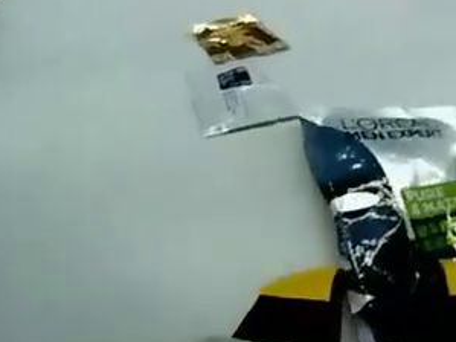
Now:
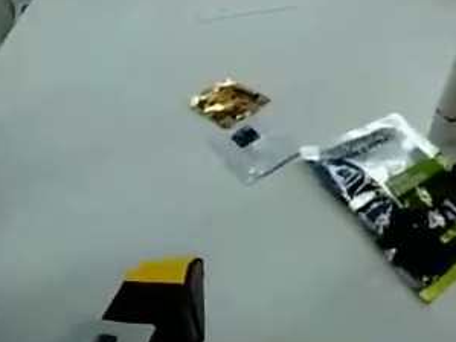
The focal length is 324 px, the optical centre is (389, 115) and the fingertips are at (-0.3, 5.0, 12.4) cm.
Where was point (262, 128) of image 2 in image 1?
[260, 75]
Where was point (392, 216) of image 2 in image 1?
[391, 244]
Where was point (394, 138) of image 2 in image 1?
[442, 135]
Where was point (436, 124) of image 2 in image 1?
out of view
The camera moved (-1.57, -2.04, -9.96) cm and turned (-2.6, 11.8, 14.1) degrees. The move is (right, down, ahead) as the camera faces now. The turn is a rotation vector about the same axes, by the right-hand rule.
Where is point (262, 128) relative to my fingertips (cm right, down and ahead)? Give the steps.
In image 1: (260, 75)
Lens distortion: small
With the camera's turn undone = (260, 75) rotated by (2.6, -11.8, -14.1) degrees = (165, 100)
Parallax in x = 165 − 262 = -97 px
Pixels from centre = 165 − 389 = -224 px
Depth = (focal length × move right − pixels from centre × move ahead) ÷ parallax = (324 × (-1.57) − (-224) × (-9.96)) ÷ (-97) = (-508.68 − 2231.04) ÷ (-97) = -2739.72 ÷ (-97) = 28.2 cm
Right of the camera ≈ -11.7 cm
Down from the camera ≈ 1.1 cm
Offset = (right, down, depth) − fingertips = (-11.7, 1.1, 28.2) − (-0.3, 5.0, 12.4) = (-11.4, -3.9, 15.8) cm
Between the fingers? no
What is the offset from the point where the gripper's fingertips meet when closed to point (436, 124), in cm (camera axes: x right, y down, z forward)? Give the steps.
In image 1: out of view, so can't triangulate
Estimated depth ≈ 31.8 cm
Right of the camera = (x − centre x) × depth ÷ focal length = (436 − 389) × 31.8 ÷ 324 = 4.6 cm
Down from the camera = (y − centre y) × depth ÷ focal length = (124 − 115) × 31.8 ÷ 324 = 0.9 cm
Offset = (right, down, depth) − fingertips = (4.6, 0.9, 31.8) − (-0.3, 5.0, 12.4) = (4.9, -4.1, 19.4) cm
Between the fingers? no
